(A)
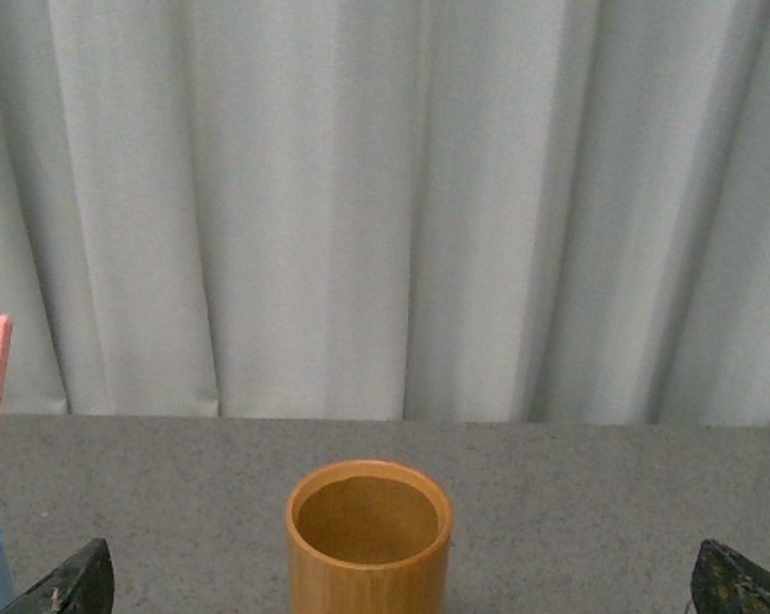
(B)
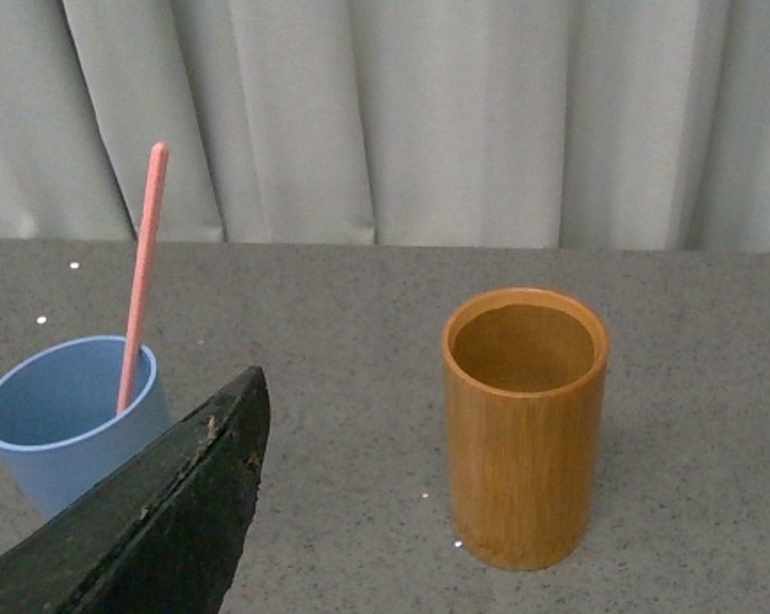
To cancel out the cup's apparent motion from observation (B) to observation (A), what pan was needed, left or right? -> Left
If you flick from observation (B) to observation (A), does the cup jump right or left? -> Left
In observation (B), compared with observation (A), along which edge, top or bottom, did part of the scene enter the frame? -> Bottom
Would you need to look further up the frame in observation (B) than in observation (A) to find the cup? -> Yes
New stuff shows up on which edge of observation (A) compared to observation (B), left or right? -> Right
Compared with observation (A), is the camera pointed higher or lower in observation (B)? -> Lower
